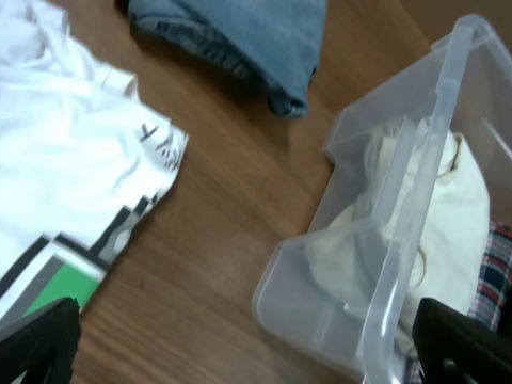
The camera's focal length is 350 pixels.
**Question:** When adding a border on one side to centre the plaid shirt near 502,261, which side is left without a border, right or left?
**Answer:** Left.

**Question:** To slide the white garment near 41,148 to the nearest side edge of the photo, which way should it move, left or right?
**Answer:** Left.

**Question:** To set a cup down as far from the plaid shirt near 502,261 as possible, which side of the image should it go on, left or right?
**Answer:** Left.

